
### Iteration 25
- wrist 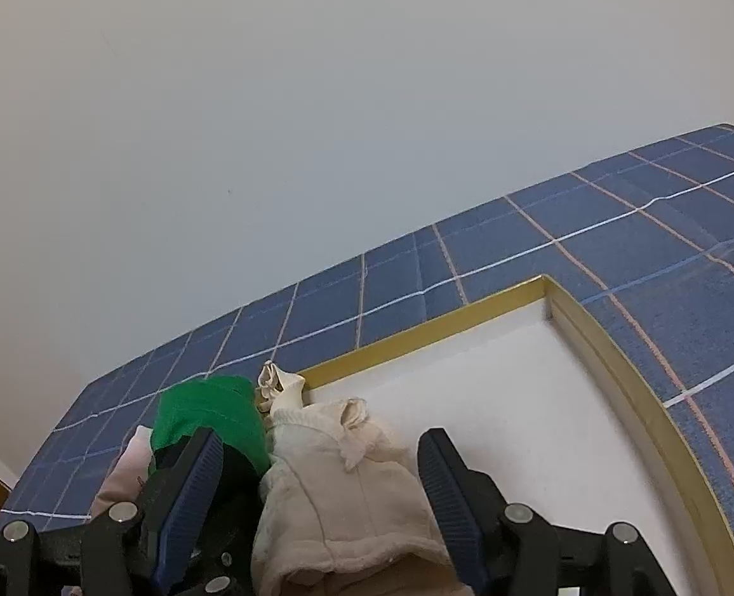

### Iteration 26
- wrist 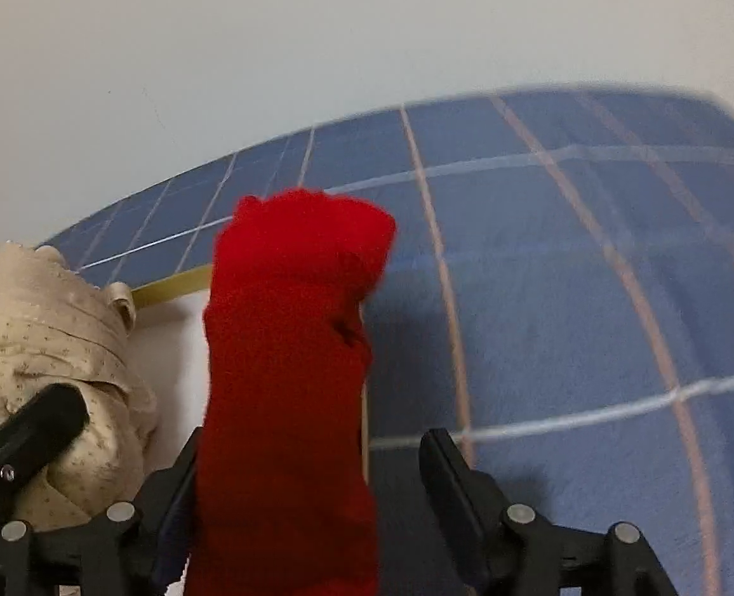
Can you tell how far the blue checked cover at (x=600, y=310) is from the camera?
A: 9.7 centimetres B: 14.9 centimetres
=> B
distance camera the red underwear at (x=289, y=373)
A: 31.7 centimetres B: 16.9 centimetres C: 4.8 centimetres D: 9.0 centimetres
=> D
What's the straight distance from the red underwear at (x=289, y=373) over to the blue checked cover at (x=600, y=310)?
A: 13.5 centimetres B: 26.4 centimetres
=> A
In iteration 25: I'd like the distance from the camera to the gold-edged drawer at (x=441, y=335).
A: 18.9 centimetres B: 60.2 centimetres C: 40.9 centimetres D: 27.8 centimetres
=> D
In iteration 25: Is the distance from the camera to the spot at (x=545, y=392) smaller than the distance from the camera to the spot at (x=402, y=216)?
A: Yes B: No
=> A
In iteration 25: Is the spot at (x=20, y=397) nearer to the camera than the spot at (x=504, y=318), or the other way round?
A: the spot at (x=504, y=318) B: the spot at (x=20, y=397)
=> A
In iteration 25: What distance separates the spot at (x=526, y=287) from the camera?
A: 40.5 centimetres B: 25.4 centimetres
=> B
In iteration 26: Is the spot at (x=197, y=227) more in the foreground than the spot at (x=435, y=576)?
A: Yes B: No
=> B
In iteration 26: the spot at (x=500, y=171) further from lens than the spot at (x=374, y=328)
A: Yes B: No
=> A
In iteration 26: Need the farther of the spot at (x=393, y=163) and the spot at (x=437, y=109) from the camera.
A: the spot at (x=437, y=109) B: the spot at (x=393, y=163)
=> A
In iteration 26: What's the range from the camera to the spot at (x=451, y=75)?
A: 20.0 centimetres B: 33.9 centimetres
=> B
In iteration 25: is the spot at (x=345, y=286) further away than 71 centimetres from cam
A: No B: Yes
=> A
